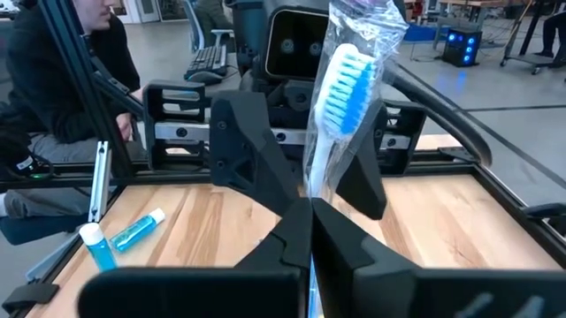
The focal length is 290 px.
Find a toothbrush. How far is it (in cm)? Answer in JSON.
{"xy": [345, 96], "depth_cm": 10.7}
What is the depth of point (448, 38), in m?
4.164
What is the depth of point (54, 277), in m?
0.414
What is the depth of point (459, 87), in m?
3.406
